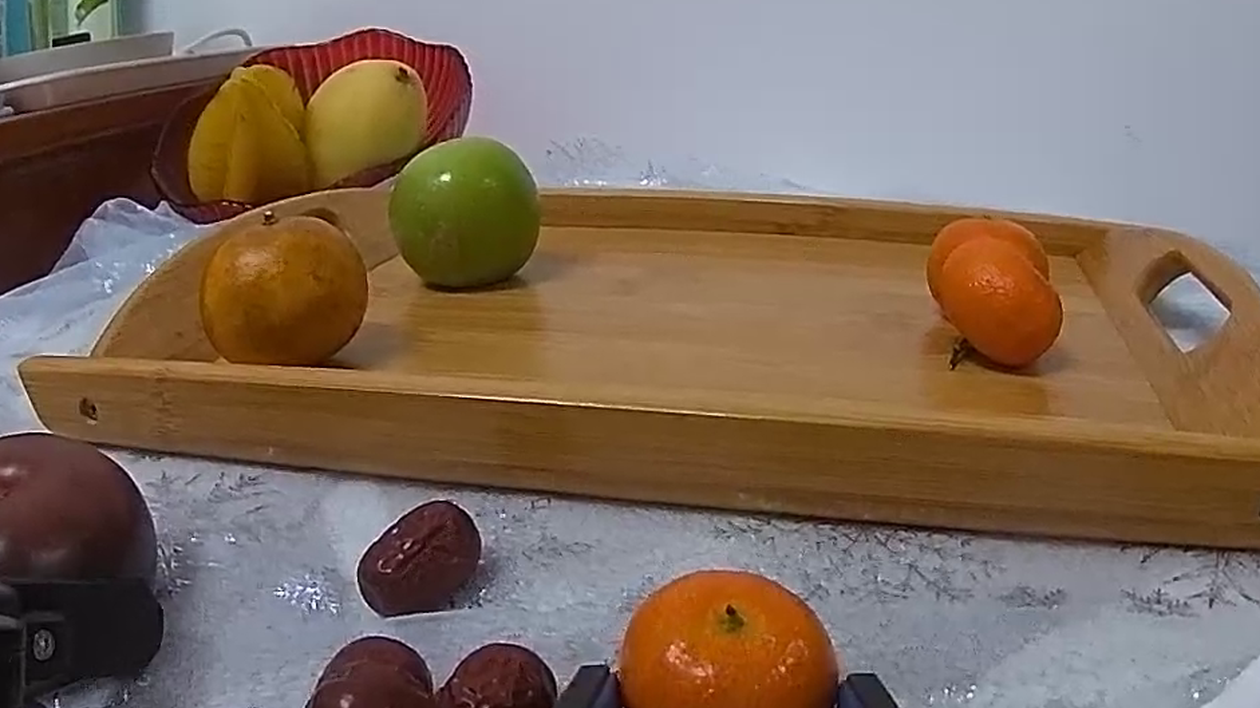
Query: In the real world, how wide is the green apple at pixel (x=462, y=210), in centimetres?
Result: Just about 6cm.
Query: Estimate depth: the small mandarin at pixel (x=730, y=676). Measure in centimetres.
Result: Looks like 13cm.
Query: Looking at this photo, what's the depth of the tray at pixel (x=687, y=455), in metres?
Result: That's 0.23m.
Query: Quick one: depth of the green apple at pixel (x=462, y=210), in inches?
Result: Somewhere near 14in.
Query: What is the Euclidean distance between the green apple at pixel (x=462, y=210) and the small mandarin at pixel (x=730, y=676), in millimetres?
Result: Approximately 266mm.
